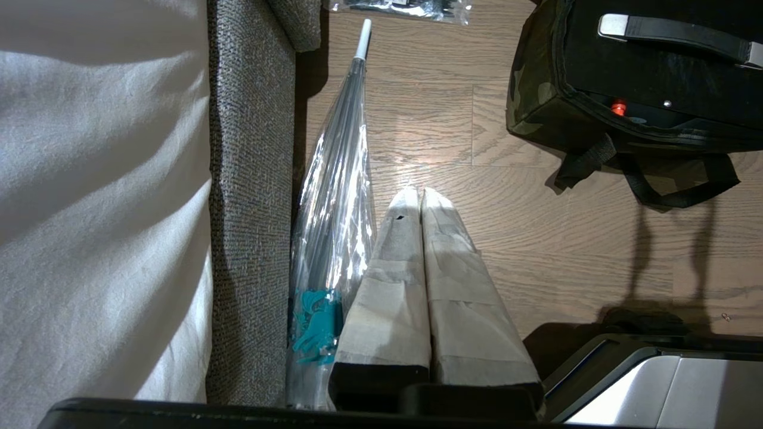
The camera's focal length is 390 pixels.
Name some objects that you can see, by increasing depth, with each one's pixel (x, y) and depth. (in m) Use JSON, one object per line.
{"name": "white bedding", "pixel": [105, 278], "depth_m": 0.184}
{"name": "black camouflage tool bag", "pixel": [625, 85], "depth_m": 0.460}
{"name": "clear plastic umbrella", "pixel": [333, 232], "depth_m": 0.559}

